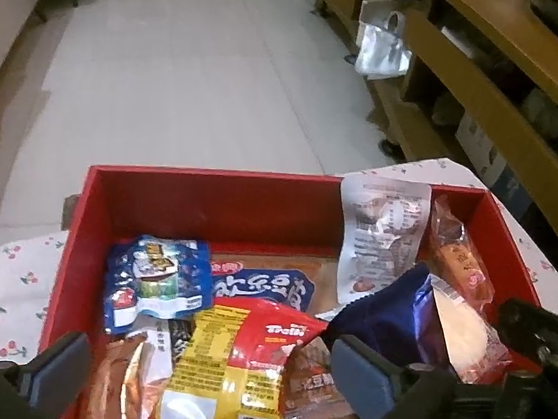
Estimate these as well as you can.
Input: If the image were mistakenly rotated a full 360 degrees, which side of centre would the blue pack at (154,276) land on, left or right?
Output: left
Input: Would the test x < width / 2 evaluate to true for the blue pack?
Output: yes
